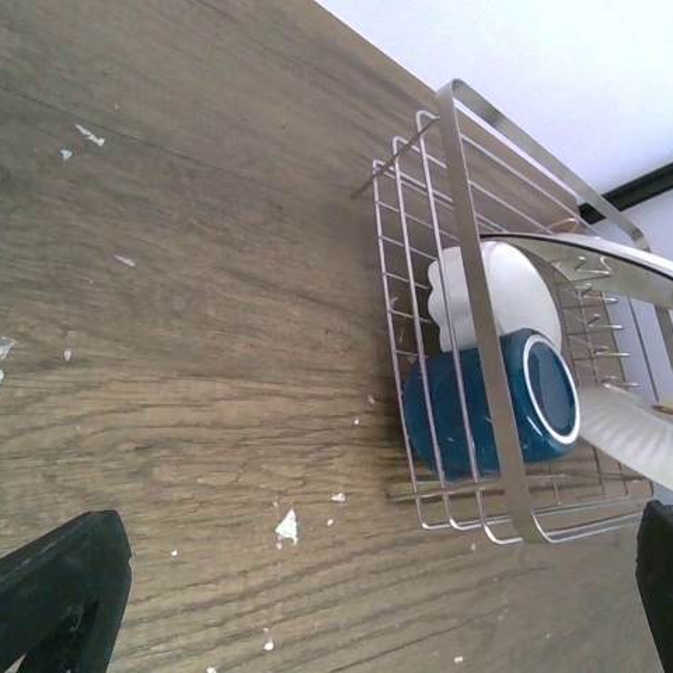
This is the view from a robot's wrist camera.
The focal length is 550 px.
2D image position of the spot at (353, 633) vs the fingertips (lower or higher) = lower
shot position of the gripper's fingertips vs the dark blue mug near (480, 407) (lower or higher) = lower
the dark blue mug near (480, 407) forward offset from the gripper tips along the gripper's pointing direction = 20.9 cm
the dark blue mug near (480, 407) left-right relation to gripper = right
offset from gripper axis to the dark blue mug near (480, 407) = right 6.0 cm, down 10.2 cm
